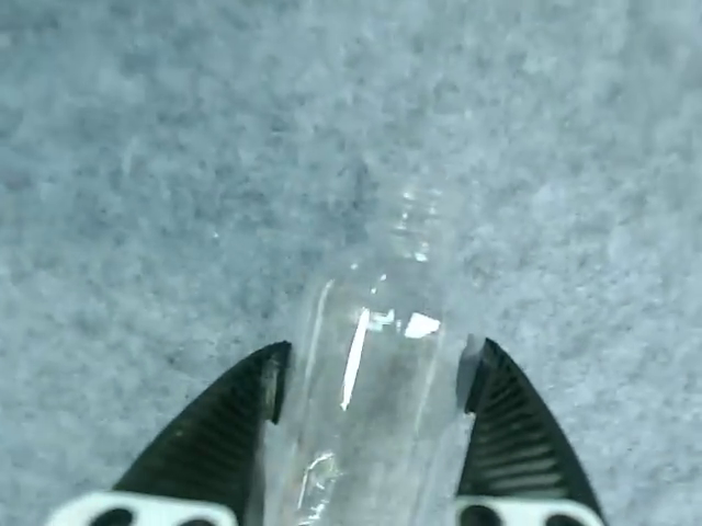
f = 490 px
sensor-to-pixel (246, 98) distance: 113 millimetres
depth excess of pixel (90, 301) over pixel (229, 484): 45 millimetres
estimated depth of pixel (92, 302): 129 millimetres
